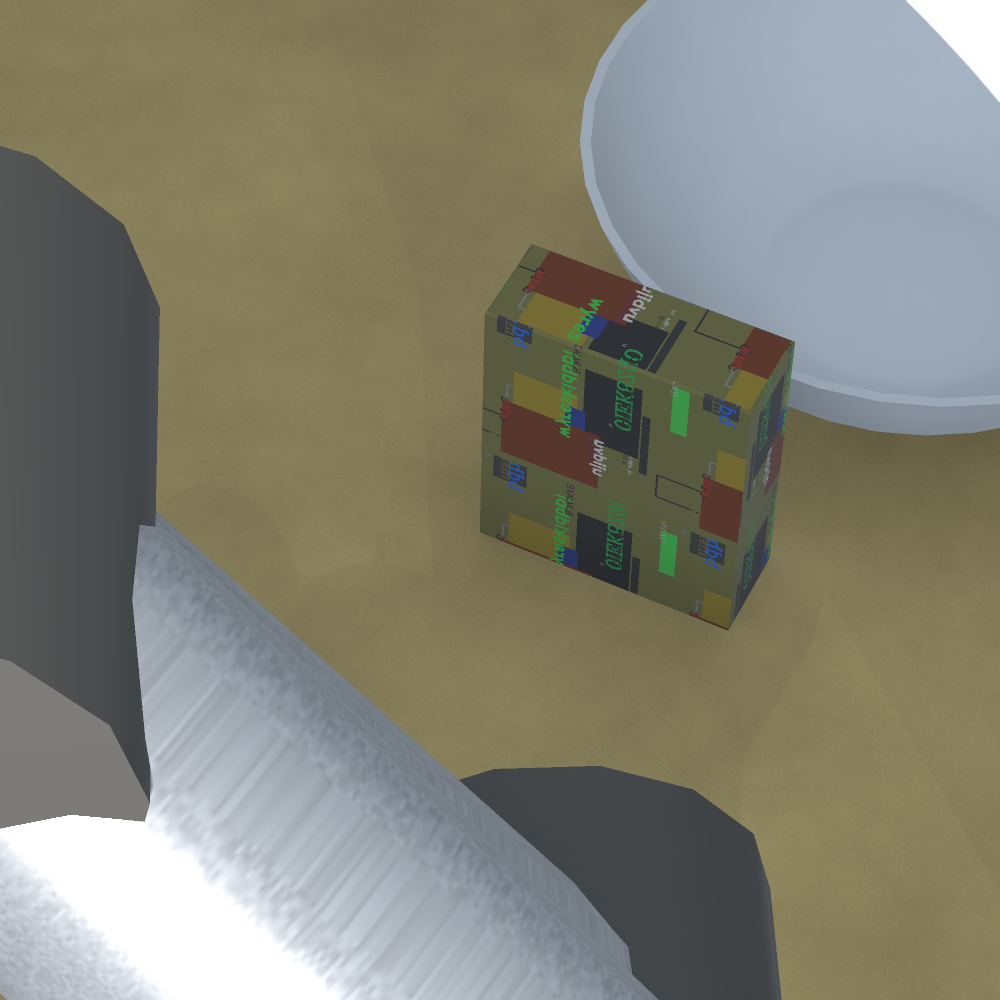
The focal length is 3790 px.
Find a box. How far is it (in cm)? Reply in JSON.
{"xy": [632, 434], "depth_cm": 96.5}
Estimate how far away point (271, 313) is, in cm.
107.6
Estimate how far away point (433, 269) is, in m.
1.087
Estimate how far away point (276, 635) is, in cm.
59.2
